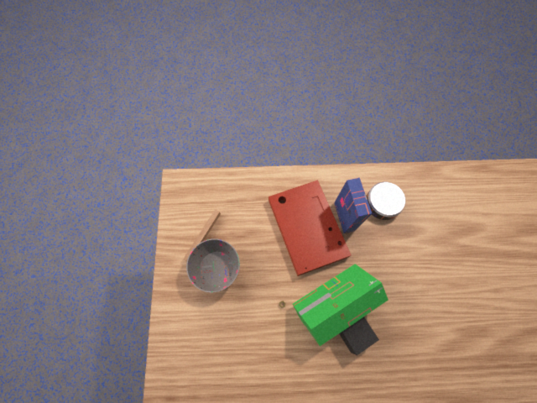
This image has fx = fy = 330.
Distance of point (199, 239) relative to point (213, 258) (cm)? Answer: 5 centimetres
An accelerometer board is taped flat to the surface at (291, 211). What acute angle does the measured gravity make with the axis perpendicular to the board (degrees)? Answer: 0 degrees
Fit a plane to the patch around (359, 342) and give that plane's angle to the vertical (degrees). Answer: 90 degrees
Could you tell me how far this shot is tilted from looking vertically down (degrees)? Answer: 20 degrees
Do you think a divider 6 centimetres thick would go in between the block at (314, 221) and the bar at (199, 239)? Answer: Yes
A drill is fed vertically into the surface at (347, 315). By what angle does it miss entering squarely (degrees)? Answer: 37 degrees
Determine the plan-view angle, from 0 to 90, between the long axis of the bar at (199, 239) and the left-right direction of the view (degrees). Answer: 61 degrees
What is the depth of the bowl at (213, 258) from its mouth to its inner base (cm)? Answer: 5 centimetres
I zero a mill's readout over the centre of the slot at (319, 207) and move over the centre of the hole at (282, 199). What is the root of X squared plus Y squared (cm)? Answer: 9 centimetres
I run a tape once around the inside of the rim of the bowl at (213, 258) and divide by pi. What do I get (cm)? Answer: 11 centimetres
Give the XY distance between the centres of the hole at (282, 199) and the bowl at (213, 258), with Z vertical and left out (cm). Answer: 21 centimetres
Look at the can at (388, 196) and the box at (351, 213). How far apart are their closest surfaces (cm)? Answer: 4 centimetres
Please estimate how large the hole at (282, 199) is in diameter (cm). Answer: 2 centimetres
